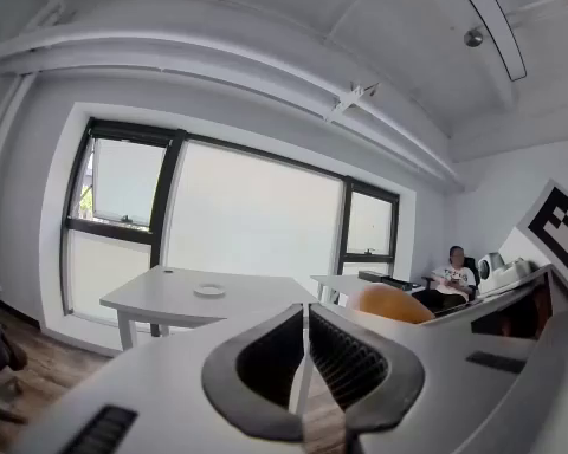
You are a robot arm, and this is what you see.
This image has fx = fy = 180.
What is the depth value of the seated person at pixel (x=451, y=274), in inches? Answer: About 60.1 in.
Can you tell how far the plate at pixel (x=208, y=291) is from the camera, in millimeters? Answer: About 786 mm.
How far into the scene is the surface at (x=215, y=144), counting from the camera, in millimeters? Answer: About 1406 mm.
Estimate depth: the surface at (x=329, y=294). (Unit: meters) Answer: About 1.729 m.
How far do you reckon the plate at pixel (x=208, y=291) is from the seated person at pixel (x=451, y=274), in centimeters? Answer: About 239.9 cm.
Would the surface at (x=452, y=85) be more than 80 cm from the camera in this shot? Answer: Yes.
